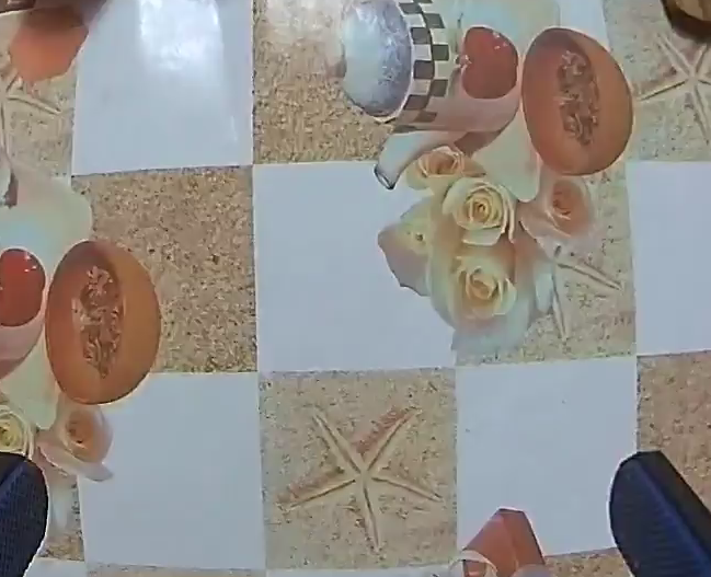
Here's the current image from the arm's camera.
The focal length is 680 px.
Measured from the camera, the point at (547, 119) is 0.218 metres away.
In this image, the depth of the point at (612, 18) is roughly 0.221 metres.
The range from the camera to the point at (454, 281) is 0.215 metres.
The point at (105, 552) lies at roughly 0.207 metres from the camera.
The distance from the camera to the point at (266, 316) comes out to 0.213 metres.
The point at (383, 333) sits 0.213 metres from the camera.
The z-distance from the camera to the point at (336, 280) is 0.214 metres.
